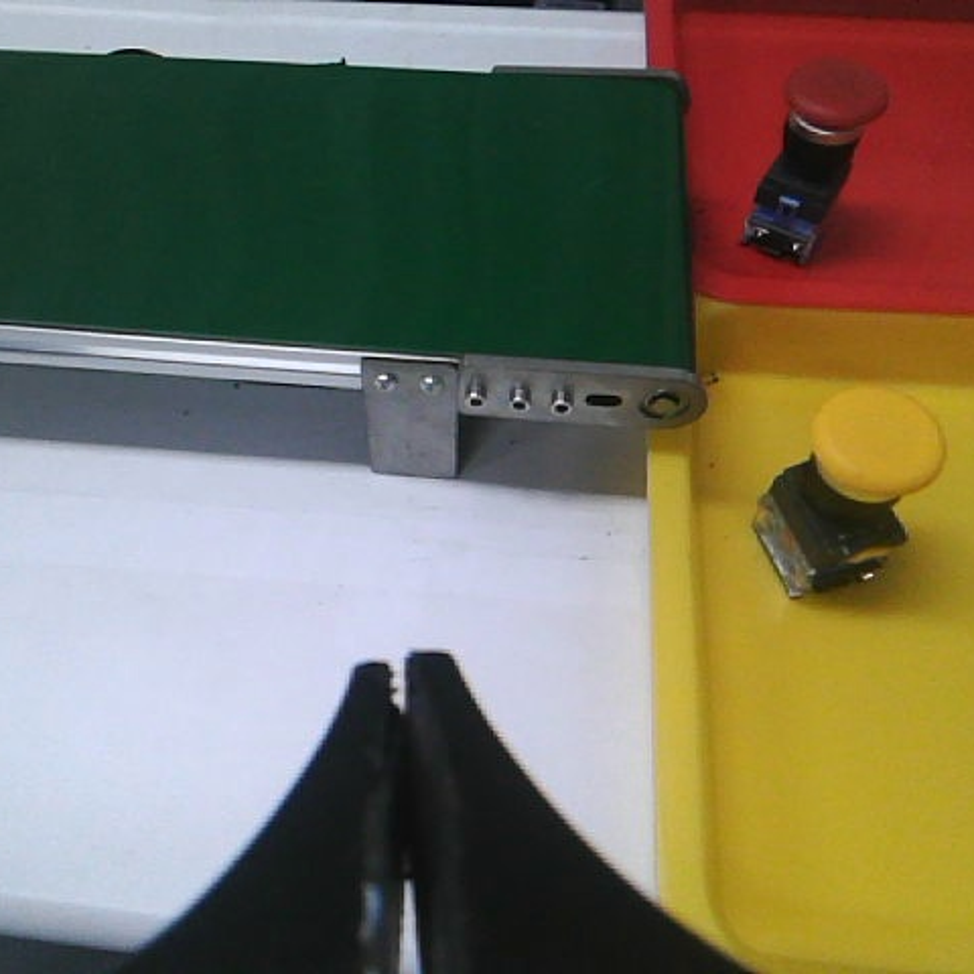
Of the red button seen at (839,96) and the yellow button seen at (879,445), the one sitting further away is the red button.
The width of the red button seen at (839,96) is 4 cm.
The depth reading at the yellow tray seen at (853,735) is 32 cm.
